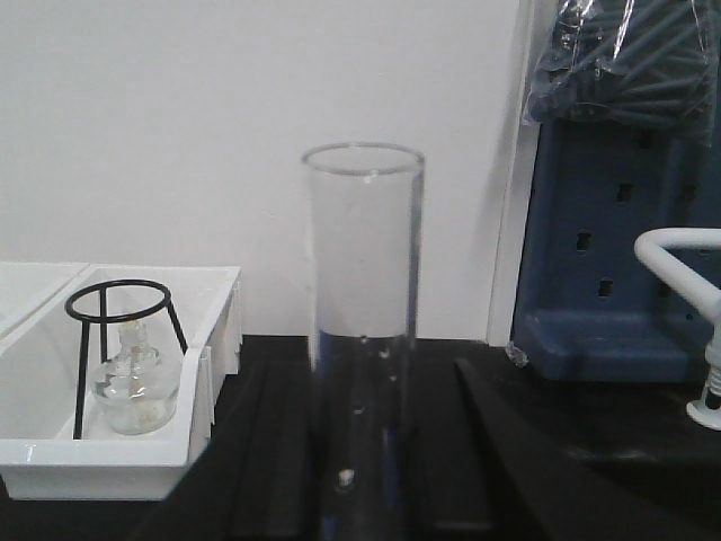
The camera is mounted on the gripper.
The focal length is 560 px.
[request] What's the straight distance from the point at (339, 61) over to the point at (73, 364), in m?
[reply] 0.394m.
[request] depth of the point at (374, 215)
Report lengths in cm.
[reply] 9.5cm.
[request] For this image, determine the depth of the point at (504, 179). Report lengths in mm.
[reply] 630mm.
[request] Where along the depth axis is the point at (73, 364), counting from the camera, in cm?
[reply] 51.7cm.
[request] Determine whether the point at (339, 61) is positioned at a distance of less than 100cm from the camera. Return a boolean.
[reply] True
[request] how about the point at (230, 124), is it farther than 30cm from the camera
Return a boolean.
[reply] True
